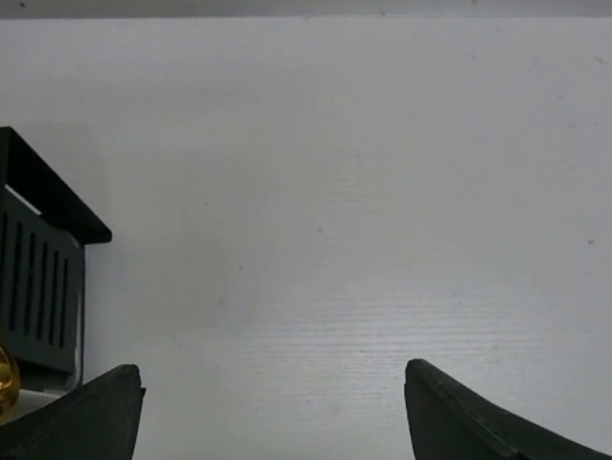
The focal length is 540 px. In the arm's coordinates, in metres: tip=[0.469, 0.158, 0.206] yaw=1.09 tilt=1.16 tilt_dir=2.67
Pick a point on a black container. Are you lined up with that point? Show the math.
Black container: at (20, 247)
Spot straight below the gripper: (288, 419)
Gap right in the picture ≈ -0.119 m
Gap up in the picture ≈ 0.071 m
Picture right, in the arm's axes = (cos(yaw), sin(yaw)) = (cos(1.09), sin(1.09)) = (0.462, 0.887)
Picture up, in the arm's axes = (-sin(yaw), cos(yaw)) = (-0.887, 0.462)
Move = gap right × picture right + gap up × picture up = -0.119 × (0.462, 0.887) + 0.071 × (-0.887, 0.462) = (-0.118, -0.073) m
Goal = tip + move = (0.469, 0.158) + (-0.118, -0.073) = (0.351, 0.085) m
Distance to move = √((-0.118)² + (-0.073)²) = 0.139 m
Lined up (within 0.02 m)? 0.139 ≥ 0.02, so no
